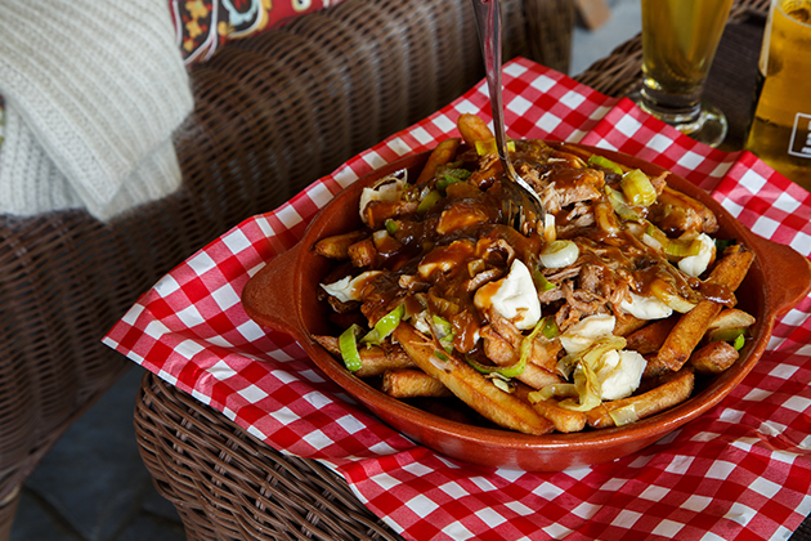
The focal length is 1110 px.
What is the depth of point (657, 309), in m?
0.540
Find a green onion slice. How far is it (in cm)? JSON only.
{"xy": [520, 361], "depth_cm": 51.7}
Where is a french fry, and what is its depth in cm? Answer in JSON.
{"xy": [470, 384], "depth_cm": 51.9}
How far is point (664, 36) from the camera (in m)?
0.721
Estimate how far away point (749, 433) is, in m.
0.559
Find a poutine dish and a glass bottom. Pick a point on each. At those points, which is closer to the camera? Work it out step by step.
Poutine dish: pixel (534, 293), depth ≈ 52.5 cm
Glass bottom: pixel (691, 125), depth ≈ 77.6 cm
Compare the depths: 52.5 < 77.6
Closer: poutine dish
